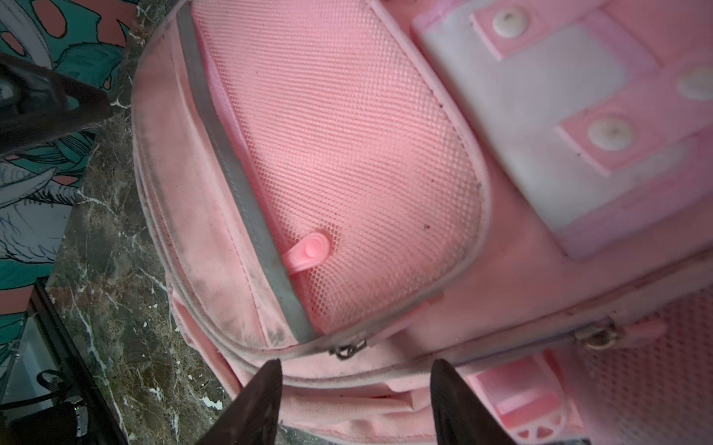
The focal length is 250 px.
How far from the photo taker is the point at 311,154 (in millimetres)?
122

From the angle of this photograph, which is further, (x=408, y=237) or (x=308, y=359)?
(x=308, y=359)

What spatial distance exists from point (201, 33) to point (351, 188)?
0.148 metres

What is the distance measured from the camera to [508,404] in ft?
0.374

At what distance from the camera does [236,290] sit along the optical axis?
0.131 meters

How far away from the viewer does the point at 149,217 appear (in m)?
0.166

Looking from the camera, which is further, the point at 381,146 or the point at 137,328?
the point at 137,328

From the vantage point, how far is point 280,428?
228mm

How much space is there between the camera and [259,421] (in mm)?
74

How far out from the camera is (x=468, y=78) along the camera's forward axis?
0.105 m

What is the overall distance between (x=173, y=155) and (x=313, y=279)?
0.406 ft

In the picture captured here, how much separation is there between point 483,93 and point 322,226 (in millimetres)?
86

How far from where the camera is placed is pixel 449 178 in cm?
9.5

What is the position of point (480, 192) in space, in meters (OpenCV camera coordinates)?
(0.045, -0.013, 0.090)

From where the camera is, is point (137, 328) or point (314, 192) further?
point (137, 328)

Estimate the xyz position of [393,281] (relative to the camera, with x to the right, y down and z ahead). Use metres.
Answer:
(0.016, 0.019, 0.099)

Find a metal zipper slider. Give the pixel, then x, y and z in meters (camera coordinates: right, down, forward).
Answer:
(350,351), at (-0.002, 0.051, 0.113)

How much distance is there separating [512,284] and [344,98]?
105 mm
